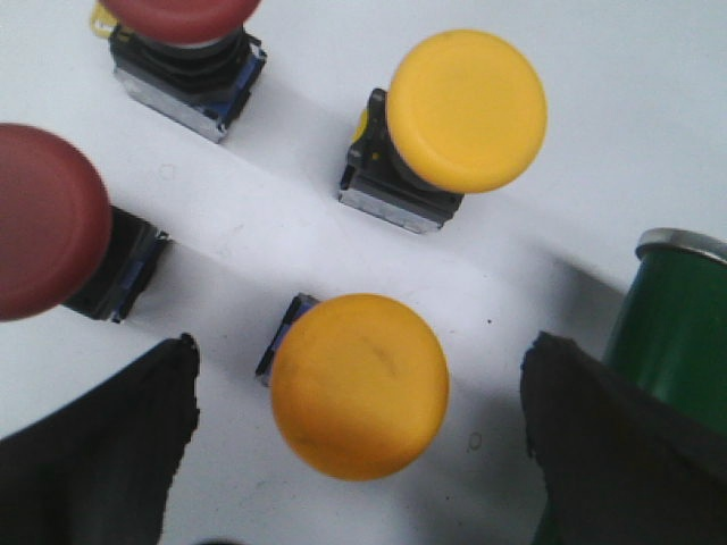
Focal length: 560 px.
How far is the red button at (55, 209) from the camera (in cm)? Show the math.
Actual size ≈ 3.3 cm
Edge pixels: (55, 136), (55, 304)
Apparent size = 304 − 136 = 168 px
Depth = focal length × actual size / apparent size = 560 × 3.3 / 168 = 11.0 cm
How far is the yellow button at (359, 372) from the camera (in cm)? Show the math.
Actual size ≈ 3.8 cm
Edge pixels: (359, 294), (359, 479)
Apparent size = 479 − 294 = 185 px
Depth = focal length × actual size / apparent size = 560 × 3.8 / 185 = 11.5 cm
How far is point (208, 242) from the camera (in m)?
0.189
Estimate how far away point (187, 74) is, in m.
0.151
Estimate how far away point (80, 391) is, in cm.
17.6
